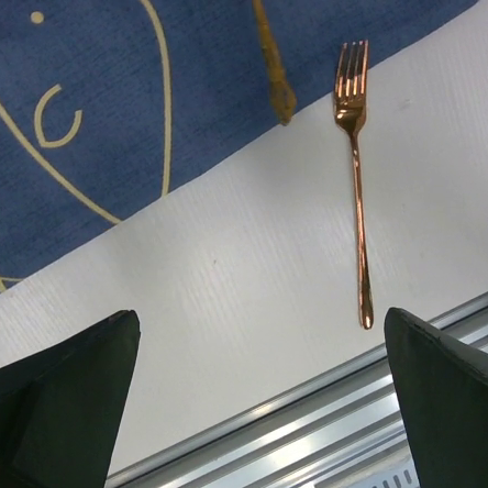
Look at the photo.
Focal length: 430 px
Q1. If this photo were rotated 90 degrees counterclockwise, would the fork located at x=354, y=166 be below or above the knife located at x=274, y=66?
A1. above

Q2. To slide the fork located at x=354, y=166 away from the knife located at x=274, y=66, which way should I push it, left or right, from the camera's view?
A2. right

